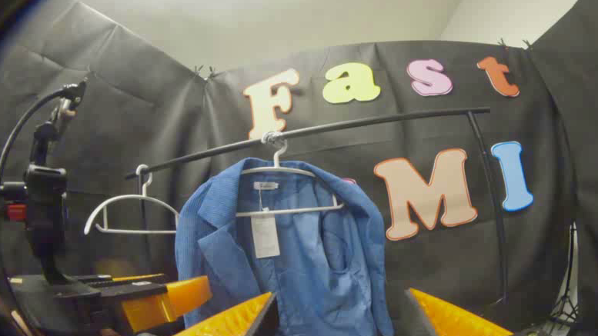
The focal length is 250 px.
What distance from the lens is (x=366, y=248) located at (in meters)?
0.512

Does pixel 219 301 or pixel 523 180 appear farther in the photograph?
pixel 523 180

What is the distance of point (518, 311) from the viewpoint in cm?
51.8

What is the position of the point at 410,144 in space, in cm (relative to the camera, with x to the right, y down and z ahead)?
(39.4, -10.5, 81.2)

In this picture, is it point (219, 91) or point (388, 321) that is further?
point (219, 91)

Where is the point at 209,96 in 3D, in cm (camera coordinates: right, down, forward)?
(-44.2, -39.9, 110.3)

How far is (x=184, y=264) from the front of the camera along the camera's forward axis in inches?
12.40

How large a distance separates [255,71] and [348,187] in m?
0.870

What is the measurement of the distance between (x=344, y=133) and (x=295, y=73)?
0.406 meters

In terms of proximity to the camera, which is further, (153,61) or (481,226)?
(153,61)

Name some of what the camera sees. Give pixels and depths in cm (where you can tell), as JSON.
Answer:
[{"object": "jacket", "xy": [298, 272], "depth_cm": 46.4}, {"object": "cabled mount", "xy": [44, 202]}]

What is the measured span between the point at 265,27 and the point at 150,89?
1157mm

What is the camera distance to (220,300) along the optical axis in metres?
0.326

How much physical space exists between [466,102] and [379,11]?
47.04 inches

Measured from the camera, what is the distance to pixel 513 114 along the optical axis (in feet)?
2.445

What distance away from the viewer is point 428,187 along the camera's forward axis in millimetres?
753

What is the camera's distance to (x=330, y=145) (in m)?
0.881

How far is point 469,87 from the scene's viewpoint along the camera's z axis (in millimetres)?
841
